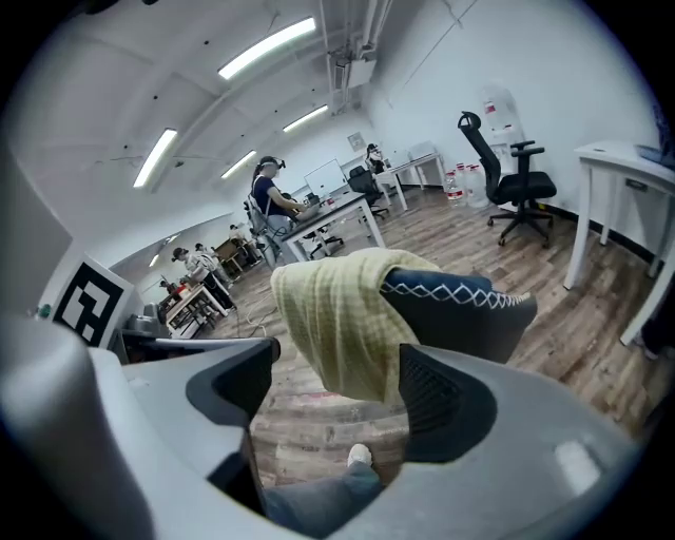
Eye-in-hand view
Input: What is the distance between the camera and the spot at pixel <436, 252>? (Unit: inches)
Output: 52.4 inches
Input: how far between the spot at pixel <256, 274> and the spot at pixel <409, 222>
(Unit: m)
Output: 3.566 metres
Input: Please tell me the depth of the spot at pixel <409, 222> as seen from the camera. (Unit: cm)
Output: 212.2 centimetres
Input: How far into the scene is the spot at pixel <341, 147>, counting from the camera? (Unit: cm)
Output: 411.2 centimetres
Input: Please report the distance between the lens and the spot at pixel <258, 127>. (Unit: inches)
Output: 118.4 inches
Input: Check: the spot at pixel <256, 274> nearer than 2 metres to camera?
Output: No
